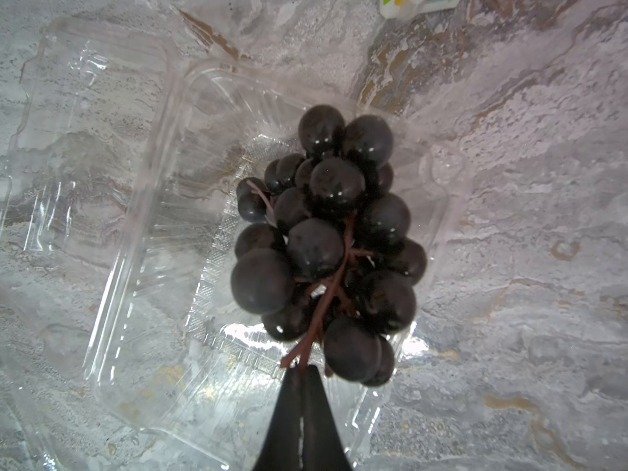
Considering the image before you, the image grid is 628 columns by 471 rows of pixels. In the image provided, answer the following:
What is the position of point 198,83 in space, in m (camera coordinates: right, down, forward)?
(-0.075, -0.093, 0.166)

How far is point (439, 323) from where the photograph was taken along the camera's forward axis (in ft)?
0.559

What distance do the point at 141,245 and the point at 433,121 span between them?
0.204 m

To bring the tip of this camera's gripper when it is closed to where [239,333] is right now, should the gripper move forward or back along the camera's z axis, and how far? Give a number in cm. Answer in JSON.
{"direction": "forward", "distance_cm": 8.3}

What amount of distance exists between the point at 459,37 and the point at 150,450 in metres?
0.328

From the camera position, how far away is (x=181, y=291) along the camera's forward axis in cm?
17.8

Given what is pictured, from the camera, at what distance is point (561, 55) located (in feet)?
0.506

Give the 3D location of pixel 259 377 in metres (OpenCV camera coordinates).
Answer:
(-0.038, 0.091, 0.180)

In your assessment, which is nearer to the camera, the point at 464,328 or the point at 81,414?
the point at 464,328

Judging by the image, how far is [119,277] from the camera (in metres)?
0.180

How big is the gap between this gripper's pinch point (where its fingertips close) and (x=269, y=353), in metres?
0.089

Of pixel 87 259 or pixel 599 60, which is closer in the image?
pixel 599 60

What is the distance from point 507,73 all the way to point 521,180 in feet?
0.187

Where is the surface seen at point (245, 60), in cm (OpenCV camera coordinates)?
(-4.4, -10.3, 16.3)

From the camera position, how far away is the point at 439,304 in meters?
0.169

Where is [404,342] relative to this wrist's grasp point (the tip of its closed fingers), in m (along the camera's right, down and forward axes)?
(0.063, 0.014, 0.077)

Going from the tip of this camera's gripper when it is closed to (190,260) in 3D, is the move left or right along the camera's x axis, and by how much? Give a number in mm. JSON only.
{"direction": "left", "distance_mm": 79}

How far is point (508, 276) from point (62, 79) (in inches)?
12.41

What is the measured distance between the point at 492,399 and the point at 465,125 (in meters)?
0.157

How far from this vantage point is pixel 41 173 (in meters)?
0.177

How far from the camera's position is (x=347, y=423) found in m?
0.179

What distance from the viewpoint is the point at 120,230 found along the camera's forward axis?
177 millimetres

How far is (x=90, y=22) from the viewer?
0.166 meters

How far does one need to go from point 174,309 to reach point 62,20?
0.200 m

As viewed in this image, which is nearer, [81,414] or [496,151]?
[496,151]
